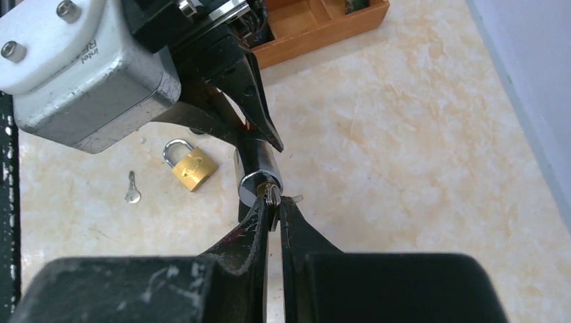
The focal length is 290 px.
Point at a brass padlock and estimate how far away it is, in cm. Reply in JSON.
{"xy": [195, 168], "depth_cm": 37.7}
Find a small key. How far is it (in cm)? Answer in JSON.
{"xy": [133, 194], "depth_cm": 38.3}
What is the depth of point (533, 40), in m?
0.42
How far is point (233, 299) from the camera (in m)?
0.05
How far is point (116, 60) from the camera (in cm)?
7.3
